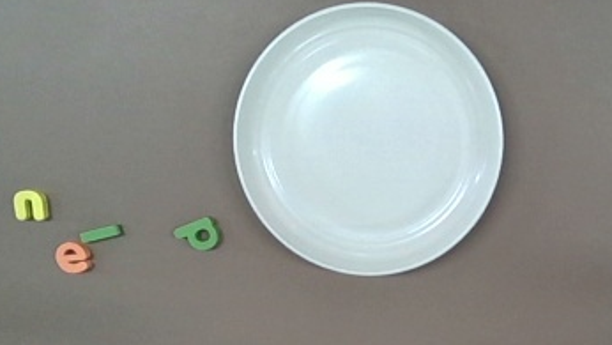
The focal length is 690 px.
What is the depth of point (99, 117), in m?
0.53
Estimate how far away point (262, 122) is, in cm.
51.5
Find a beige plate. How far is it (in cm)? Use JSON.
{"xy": [368, 138], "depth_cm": 52.3}
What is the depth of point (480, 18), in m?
0.50
